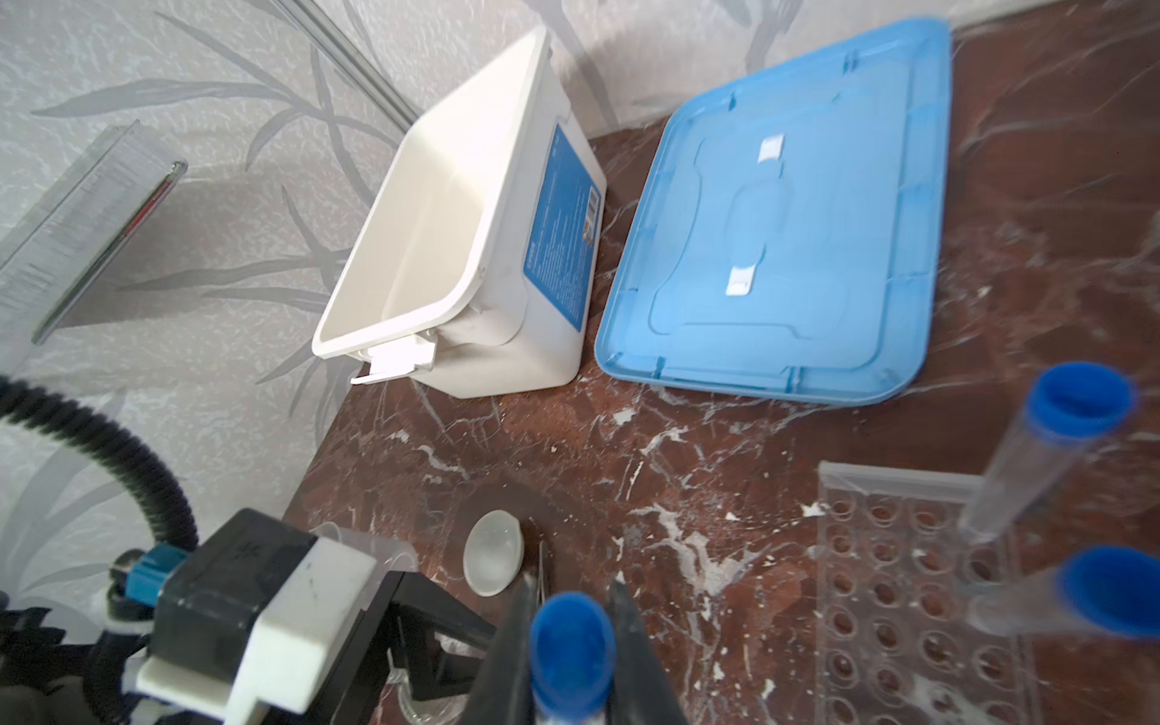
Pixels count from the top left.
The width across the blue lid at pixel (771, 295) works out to 0.261 meters.
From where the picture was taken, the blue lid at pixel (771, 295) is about 0.329 meters away.
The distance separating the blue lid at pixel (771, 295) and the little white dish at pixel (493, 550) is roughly 0.314 meters.
